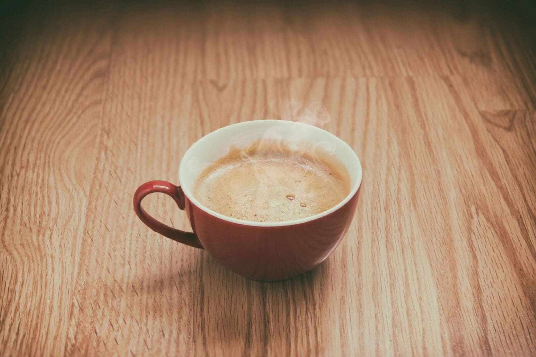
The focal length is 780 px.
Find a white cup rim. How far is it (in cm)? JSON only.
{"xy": [257, 223], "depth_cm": 39.5}
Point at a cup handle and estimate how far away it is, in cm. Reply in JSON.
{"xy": [157, 224], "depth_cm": 43.9}
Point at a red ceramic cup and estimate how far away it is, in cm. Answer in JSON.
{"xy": [248, 235], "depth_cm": 40.1}
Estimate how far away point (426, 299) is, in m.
0.44
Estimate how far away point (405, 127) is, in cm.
58.5
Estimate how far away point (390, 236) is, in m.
0.49
